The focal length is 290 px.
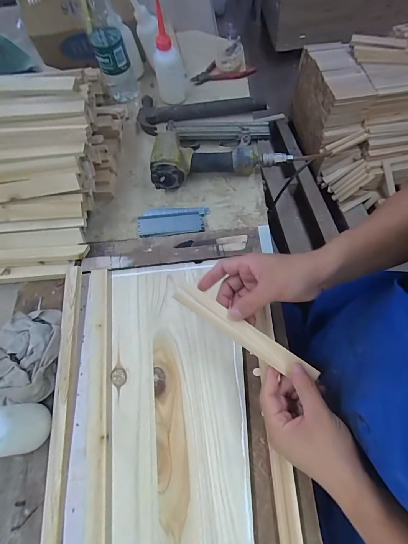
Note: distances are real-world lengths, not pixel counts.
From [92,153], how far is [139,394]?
1.440 ft

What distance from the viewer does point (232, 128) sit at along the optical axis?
1.969ft

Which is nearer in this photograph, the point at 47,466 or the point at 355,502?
the point at 355,502

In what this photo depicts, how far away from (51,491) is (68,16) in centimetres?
87.1

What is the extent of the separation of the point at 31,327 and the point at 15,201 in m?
0.216

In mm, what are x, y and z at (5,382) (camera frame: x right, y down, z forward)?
(-281, 159, 425)

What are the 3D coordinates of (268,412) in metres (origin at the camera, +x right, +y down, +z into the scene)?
(0.075, 0.160, 0.321)

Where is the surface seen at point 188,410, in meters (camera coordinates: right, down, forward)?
(-0.020, 0.198, 0.408)

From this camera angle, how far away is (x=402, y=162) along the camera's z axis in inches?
44.92

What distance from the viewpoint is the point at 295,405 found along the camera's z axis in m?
0.350

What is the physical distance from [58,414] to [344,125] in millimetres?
1294

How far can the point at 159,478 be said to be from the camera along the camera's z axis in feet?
1.250

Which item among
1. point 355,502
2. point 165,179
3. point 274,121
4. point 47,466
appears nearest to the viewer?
point 355,502

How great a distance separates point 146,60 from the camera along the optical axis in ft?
2.340

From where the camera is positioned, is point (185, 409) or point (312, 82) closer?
point (185, 409)

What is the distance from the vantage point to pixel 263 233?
0.514 metres

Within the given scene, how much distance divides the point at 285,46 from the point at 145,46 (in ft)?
4.232

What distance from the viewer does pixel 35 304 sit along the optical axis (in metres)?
0.508

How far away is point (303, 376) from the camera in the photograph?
32.5cm

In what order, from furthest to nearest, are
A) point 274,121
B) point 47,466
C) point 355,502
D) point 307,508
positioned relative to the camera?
point 274,121
point 47,466
point 307,508
point 355,502

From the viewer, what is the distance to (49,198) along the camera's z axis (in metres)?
0.507

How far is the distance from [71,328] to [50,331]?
30 millimetres

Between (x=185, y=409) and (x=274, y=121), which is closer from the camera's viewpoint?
(x=185, y=409)
